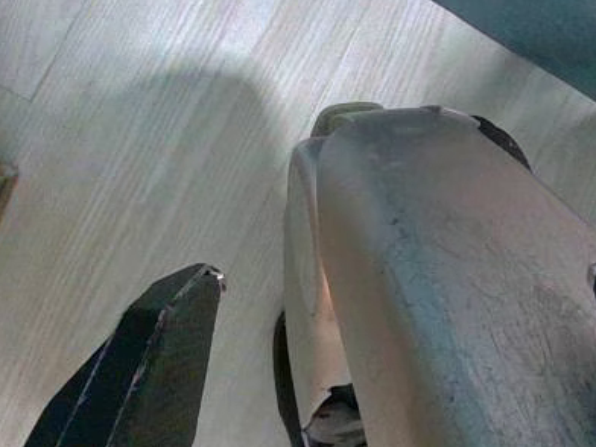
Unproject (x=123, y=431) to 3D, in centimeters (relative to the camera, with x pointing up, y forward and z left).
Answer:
(-2.4, 7.4, 2.0)

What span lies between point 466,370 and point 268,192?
1.402 feet

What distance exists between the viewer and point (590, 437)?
9.0cm

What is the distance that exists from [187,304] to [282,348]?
43.9 centimetres

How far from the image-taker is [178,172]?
0.518m

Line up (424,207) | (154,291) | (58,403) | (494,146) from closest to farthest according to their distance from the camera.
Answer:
(58,403) < (154,291) < (424,207) < (494,146)

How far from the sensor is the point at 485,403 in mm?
96

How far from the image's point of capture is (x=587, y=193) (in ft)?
1.789

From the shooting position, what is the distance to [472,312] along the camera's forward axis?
11.1 cm

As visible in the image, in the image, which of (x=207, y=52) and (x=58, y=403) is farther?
(x=207, y=52)

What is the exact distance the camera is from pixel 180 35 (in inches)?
20.12

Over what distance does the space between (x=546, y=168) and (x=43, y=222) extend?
434 millimetres

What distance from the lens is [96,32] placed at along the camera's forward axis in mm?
510

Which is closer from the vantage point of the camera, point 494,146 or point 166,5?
point 494,146

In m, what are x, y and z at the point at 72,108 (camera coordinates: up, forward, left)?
(0.093, 0.514, 0.181)

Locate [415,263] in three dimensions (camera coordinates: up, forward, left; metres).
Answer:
(-0.008, 0.125, -0.024)

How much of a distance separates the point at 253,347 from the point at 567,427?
44.7cm

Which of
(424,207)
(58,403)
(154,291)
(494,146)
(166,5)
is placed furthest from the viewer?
(166,5)

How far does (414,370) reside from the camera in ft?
0.354

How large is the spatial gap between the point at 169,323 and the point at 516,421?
55 mm

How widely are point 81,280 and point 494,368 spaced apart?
46.8cm

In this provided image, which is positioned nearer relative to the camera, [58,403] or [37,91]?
[58,403]

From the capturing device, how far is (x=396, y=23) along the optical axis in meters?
0.514
